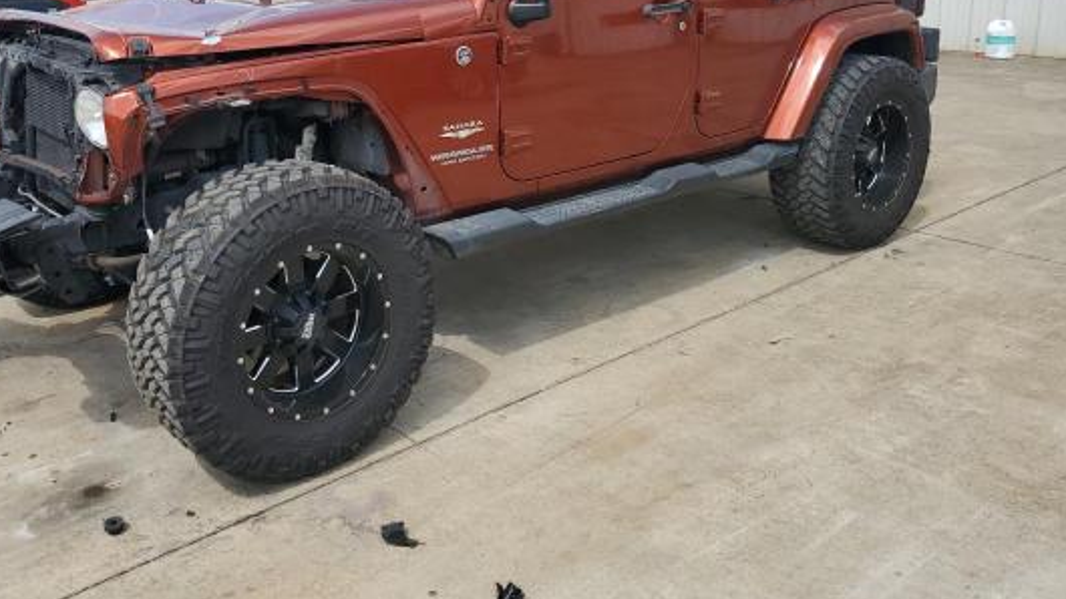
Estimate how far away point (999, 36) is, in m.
9.891
